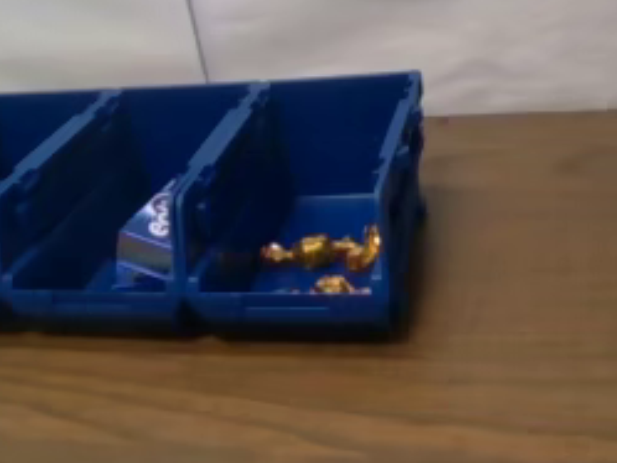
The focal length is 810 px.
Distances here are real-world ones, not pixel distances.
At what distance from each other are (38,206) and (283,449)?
0.629 ft

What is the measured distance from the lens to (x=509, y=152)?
1.782 ft

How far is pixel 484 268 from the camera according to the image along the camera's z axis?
1.411 feet

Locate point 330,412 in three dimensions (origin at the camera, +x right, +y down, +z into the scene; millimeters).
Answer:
(11, 79, 356)

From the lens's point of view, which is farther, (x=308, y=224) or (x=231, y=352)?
(x=308, y=224)

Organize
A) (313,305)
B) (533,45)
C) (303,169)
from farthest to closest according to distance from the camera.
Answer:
(533,45) > (303,169) > (313,305)

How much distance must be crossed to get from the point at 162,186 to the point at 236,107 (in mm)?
81

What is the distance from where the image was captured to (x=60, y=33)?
2.143 feet

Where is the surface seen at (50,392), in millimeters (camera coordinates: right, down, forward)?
(-123, 78, 401)

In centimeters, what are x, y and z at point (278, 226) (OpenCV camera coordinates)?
(-1.7, -0.3, 49.1)

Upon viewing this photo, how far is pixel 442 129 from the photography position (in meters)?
0.59

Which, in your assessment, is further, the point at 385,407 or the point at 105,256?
the point at 105,256

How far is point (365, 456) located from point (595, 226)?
20.6 cm

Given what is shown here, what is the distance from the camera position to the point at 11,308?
0.42m

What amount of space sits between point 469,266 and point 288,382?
123mm

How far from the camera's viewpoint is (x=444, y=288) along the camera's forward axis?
0.42m

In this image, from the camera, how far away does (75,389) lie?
0.40 metres

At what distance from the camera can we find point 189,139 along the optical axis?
0.52 m

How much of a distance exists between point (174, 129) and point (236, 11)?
0.13 m

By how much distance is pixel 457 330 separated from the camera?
39.0 cm

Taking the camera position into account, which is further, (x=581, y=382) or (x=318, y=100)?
(x=318, y=100)

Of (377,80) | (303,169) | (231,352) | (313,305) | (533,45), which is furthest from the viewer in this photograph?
(533,45)

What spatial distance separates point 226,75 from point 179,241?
0.28 m
